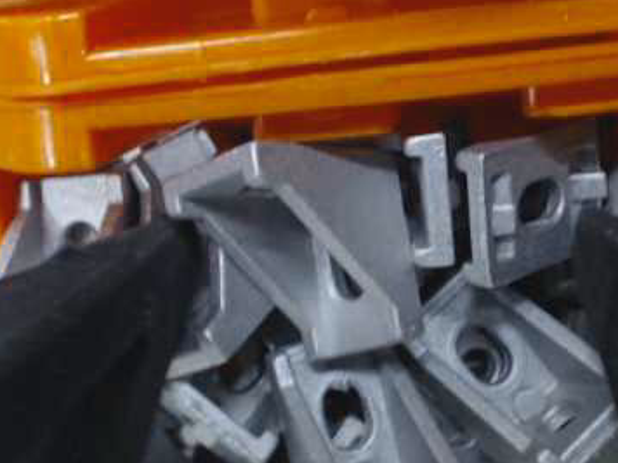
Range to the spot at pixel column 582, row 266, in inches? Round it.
It's about 6 inches away.
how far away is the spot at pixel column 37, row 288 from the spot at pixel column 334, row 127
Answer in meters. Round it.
approx 0.05 meters
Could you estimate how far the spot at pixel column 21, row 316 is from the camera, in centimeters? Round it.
Maybe 10 centimeters.
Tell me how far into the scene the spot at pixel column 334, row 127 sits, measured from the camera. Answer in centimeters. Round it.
That's 15 centimeters.
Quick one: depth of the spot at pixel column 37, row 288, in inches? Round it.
I'd estimate 4 inches.
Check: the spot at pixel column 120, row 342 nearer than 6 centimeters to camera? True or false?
false
